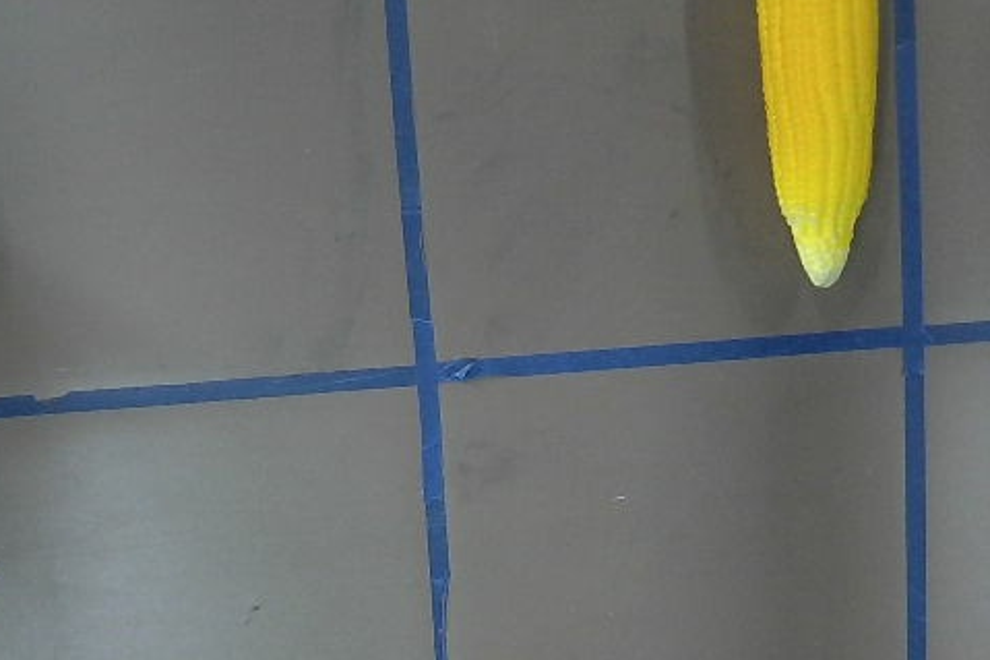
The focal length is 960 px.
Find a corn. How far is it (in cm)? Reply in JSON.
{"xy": [817, 13], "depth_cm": 40.2}
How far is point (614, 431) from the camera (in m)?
0.470
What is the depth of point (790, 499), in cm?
47.5
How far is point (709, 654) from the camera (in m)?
0.486
